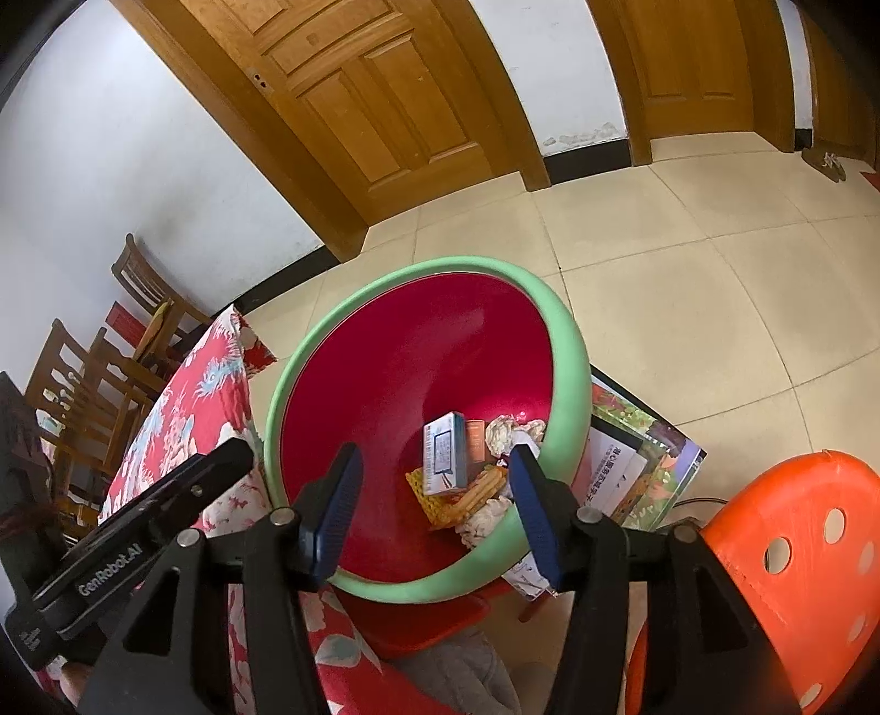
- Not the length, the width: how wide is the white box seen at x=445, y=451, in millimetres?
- 52 millimetres
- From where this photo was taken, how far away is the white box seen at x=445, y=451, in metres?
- 0.372 metres
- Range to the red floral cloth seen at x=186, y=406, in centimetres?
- 32.8 centimetres
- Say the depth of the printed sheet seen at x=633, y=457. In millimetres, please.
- 332 millimetres
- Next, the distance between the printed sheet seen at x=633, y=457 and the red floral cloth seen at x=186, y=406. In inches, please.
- 21.1 inches
